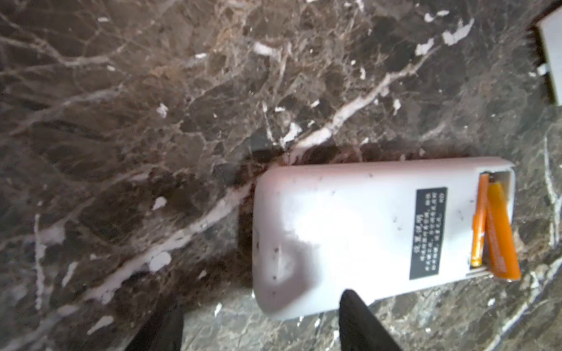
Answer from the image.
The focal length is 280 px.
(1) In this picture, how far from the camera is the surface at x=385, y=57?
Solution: Roughly 5 inches from the viewpoint.
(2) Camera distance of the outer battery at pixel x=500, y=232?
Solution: It's roughly 6 inches from the lens.
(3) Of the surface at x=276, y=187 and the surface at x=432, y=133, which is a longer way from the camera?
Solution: The surface at x=432, y=133 is farther.
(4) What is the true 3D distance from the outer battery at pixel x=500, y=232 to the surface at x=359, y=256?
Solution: About 3 inches.
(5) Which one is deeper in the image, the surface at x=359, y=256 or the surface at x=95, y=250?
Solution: the surface at x=359, y=256
